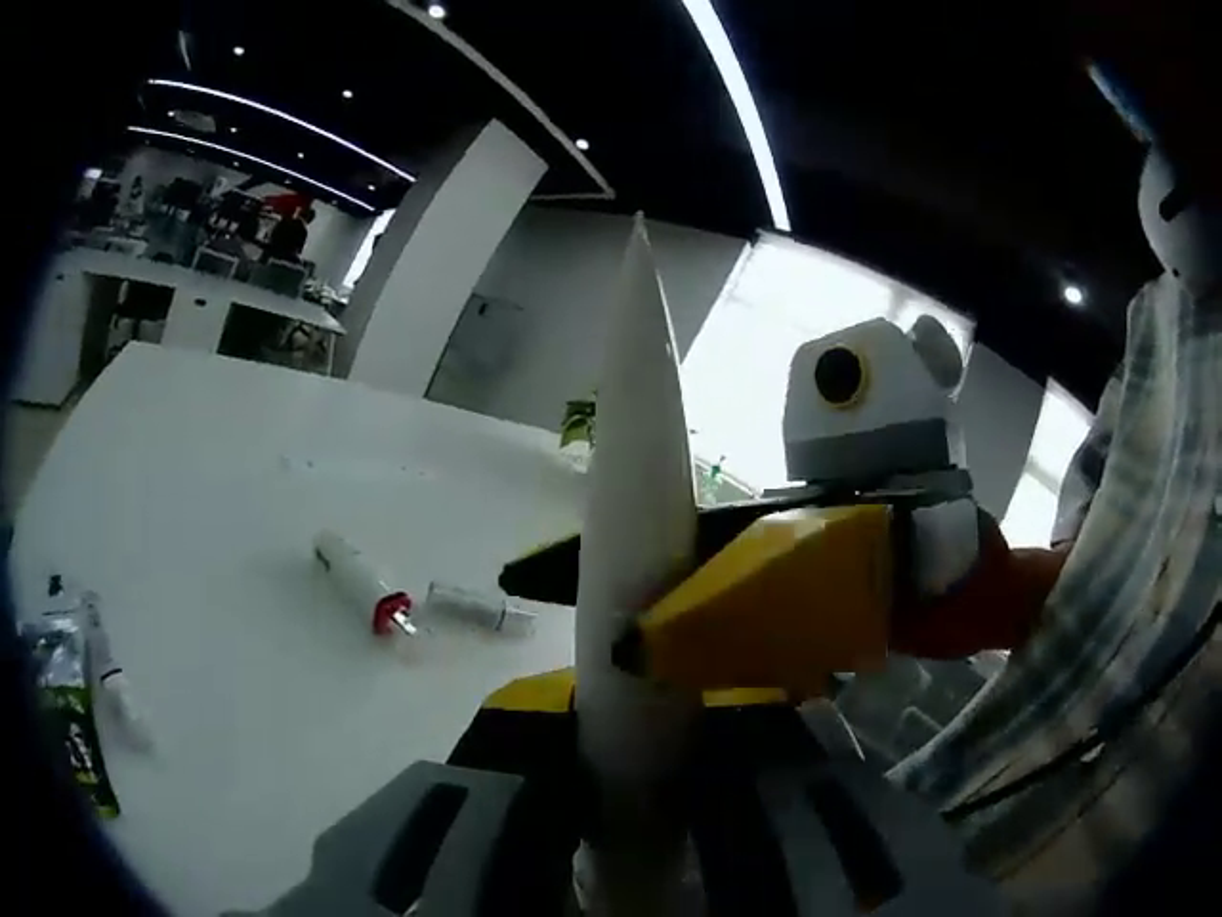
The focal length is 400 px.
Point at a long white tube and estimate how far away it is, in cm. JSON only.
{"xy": [638, 533], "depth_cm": 7.2}
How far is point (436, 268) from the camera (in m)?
2.30
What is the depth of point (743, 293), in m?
2.53
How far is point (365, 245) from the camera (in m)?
4.15
